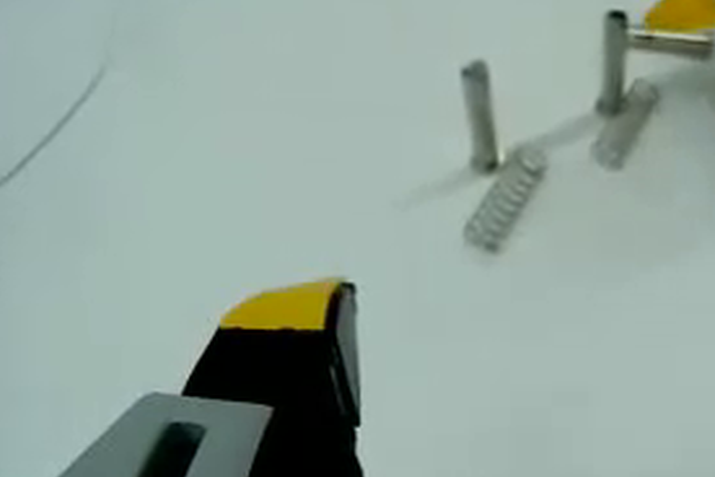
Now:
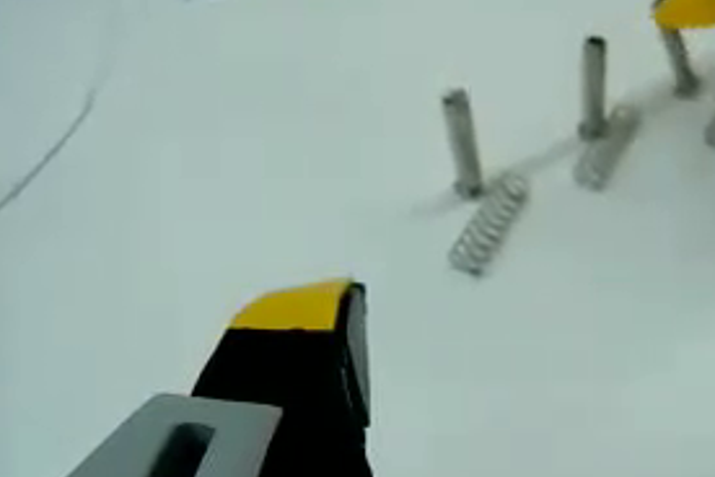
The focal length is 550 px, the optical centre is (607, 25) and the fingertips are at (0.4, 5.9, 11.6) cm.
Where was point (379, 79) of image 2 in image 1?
[394, 53]
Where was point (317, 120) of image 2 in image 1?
[330, 95]
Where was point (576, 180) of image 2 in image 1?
[594, 157]
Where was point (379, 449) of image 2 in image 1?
[379, 437]
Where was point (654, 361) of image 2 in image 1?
[668, 344]
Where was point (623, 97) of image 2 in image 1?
[642, 72]
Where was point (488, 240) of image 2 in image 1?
[504, 216]
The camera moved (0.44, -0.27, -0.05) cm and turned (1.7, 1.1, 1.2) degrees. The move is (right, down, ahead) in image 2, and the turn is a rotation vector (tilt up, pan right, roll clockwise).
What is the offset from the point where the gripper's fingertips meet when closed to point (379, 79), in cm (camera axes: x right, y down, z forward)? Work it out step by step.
Same point in image 1: (394, 53)
Lens distortion: too large to triangulate
Depth ≈ 32.4 cm
Right of the camera ≈ -14.3 cm
Down from the camera ≈ 3.3 cm
Offset = (right, down, depth) - fingertips = (-14.3, 3.3, 32.4) - (0.4, 5.9, 11.6) = (-14.7, -2.6, 20.8) cm
Between the fingers? no
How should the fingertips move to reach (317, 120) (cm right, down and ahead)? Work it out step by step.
Same point in image 1: (330, 95)
Lens distortion: too large to triangulate
Depth ≈ 28.7 cm
Right of the camera ≈ -17.0 cm
Down from the camera ≈ 5.5 cm
Offset = (right, down, depth) - fingertips = (-17.0, 5.5, 28.7) - (0.4, 5.9, 11.6) = (-17.4, -0.4, 17.1) cm
Between the fingers? no
